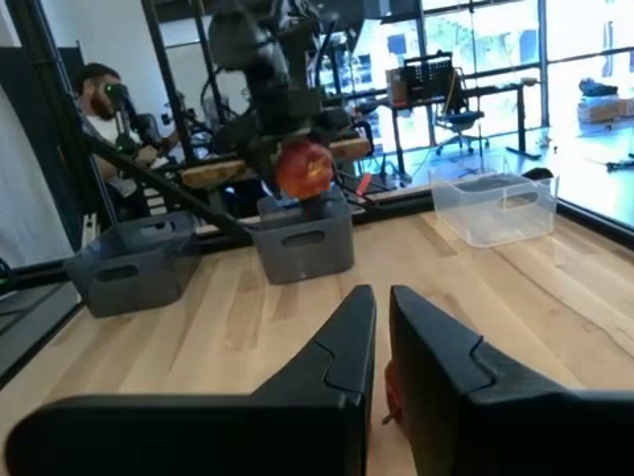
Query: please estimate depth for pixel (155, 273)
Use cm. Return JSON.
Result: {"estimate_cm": 58.4}
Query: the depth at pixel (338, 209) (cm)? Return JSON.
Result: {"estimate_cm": 56.6}
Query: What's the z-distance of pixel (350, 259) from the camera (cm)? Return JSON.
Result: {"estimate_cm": 58.2}
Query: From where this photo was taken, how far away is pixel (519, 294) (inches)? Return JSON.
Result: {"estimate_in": 17.5}
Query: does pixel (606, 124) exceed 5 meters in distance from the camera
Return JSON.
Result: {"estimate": false}
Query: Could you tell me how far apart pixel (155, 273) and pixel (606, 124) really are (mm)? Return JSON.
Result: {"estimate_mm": 4621}
